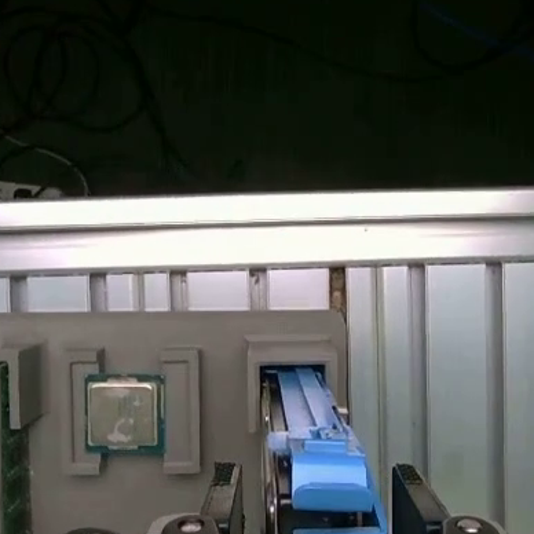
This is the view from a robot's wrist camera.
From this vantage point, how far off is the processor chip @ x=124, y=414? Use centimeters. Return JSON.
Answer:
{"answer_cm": 25.2}
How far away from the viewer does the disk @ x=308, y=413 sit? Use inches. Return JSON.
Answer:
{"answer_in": 7.0}
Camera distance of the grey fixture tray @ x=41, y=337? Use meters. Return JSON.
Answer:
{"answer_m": 0.262}
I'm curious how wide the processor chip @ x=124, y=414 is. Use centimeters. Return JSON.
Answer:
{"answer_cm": 3.6}
